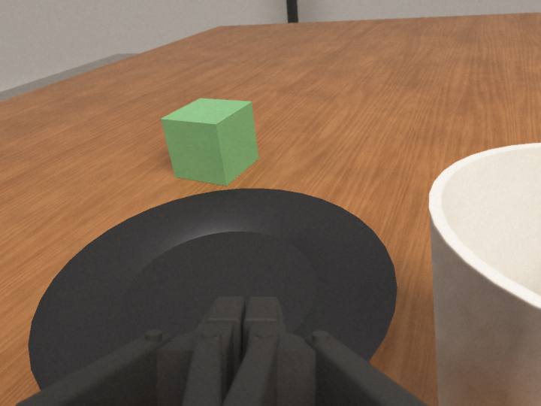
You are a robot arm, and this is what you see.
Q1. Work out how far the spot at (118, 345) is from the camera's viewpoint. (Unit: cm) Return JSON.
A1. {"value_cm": 20.2}

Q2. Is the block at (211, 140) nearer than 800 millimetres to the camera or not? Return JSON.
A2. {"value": true}

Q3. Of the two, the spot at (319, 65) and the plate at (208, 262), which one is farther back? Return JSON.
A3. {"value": "spot at (319, 65)"}

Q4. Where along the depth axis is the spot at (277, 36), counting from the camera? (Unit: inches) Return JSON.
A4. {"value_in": 38.1}

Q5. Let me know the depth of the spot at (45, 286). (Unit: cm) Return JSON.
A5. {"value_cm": 25.8}

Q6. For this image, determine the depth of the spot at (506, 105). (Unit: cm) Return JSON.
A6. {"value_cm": 44.4}

